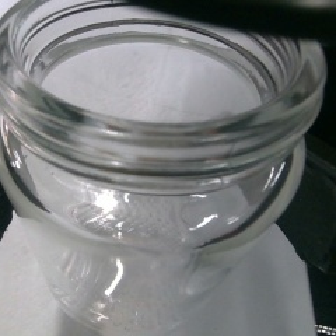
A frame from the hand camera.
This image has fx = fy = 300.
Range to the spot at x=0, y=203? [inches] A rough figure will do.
3 inches
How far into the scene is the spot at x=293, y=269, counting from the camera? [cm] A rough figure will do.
19 centimetres
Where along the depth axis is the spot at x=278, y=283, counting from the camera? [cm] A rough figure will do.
18 centimetres
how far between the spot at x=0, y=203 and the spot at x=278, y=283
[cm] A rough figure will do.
16 centimetres
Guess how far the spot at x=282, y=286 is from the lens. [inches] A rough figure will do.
7 inches
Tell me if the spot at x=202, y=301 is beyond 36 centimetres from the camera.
nope
